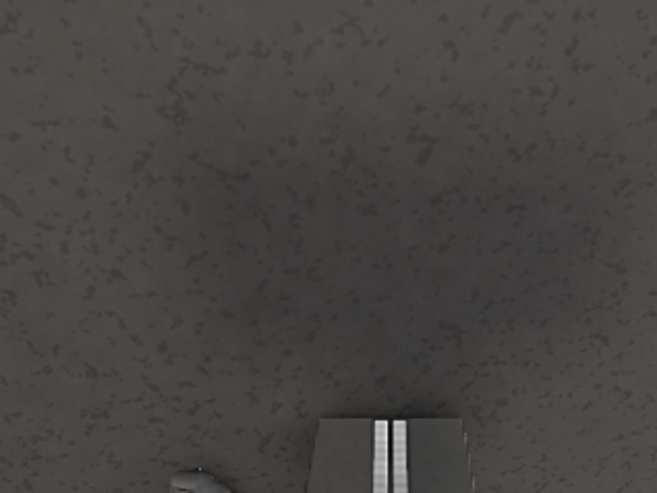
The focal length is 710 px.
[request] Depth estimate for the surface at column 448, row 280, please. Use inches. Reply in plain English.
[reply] The camera sees the surface at column 448, row 280 at a depth of 4.0 inches.
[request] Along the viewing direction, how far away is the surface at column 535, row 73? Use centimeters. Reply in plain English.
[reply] The range from the camera to the surface at column 535, row 73 is 8.5 centimeters.
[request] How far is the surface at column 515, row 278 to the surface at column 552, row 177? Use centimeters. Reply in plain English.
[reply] The distance of the surface at column 515, row 278 from the surface at column 552, row 177 is about 1.7 centimeters.
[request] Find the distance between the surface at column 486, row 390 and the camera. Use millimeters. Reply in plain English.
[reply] Seen from the camera, the surface at column 486, row 390 lies at a depth of 117 millimeters.
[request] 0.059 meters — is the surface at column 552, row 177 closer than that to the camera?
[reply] no
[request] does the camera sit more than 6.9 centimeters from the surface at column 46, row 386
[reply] yes
